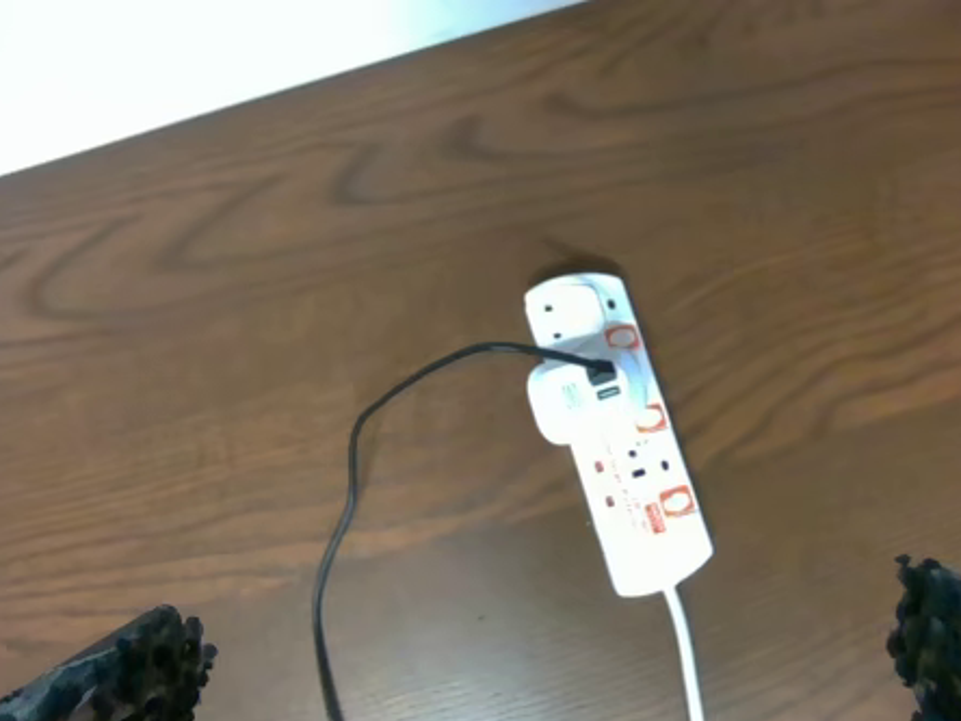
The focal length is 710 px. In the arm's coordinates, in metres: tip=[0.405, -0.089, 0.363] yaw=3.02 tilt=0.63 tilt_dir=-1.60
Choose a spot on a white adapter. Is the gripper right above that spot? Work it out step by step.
White adapter: pixel (600, 410)
Where the gripper would land: (558, 552)
Gap right in the image ≈ 0.026 m
Gap up in the image ≈ 0.084 m
Image right, in the arm's axes = (cos(yaw), sin(yaw)) = (cos(3.02), sin(3.02)) = (-0.993, 0.121)
Image up, in the arm's axes = (-sin(yaw), cos(yaw)) = (-0.121, -0.993)
Move = gap right × image right + gap up × image up = 0.026 × (-0.993, 0.121) + 0.084 × (-0.121, -0.993) = (-0.036, -0.080) m
Target = tip + move = (0.405, -0.089) + (-0.036, -0.080) = (0.369, -0.169) m
Length of the move = √((-0.036)² + (-0.080)²) = 0.088 m
Lined up (within 0.02 m)? 0.088 ≥ 0.02, so no
